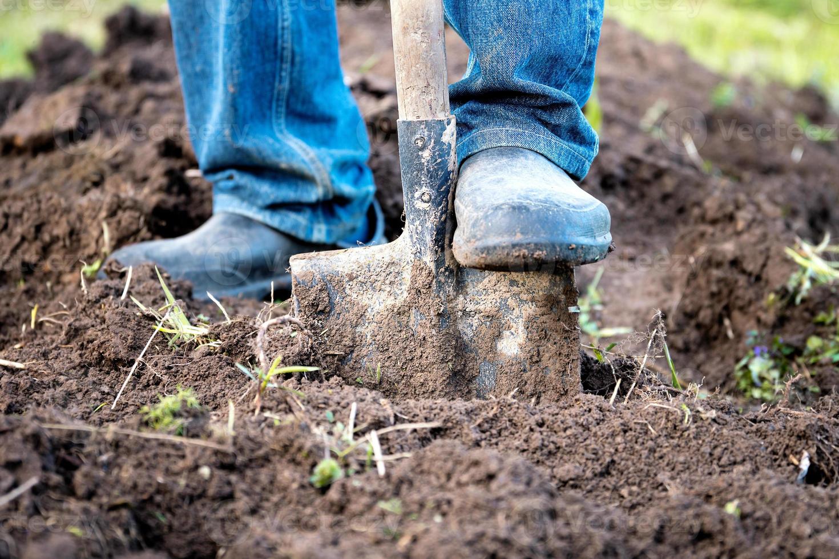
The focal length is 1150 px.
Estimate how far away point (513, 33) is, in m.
0.840
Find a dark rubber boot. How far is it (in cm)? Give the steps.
Position in the image: (223, 257)
Edges: (111, 255), (334, 247)
Size in the image = sqrt((334 - 111)^2 + (255 - 247)^2) = 223 px
Actual size: about 20.6 cm
Distance from the camera = focal length * actual size / size in the image = 1150 * 20.6 / 223 = 106.2 cm
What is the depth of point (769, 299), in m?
1.088
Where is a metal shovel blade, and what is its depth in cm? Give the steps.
Position in the image: (437, 303)
Edges: (299, 255), (578, 391)
Size in the image = sqrt((578 - 299)^2 + (391 - 255)^2) = 310 px
Actual size: about 23.2 cm
Distance from the camera = focal length * actual size / size in the image = 1150 * 23.2 / 310 = 86.1 cm
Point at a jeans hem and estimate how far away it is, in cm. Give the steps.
Position in the image: (299, 221)
Edges: (212, 205), (383, 235)
Size in the image = sqrt((383 - 212)^2 + (235 - 205)^2) = 174 px
Actual size: about 16.3 cm
Distance from the camera = focal length * actual size / size in the image = 1150 * 16.3 / 174 = 107.7 cm
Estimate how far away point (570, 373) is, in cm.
84.7
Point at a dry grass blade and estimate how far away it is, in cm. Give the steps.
Position in the image: (138, 435)
Edges: (39, 423), (232, 450)
Size in the image = sqrt((232 - 39)^2 + (450 - 423)^2) = 195 px
Actual size: about 12.3 cm
Distance from the camera = focal length * actual size / size in the image = 1150 * 12.3 / 195 = 72.5 cm
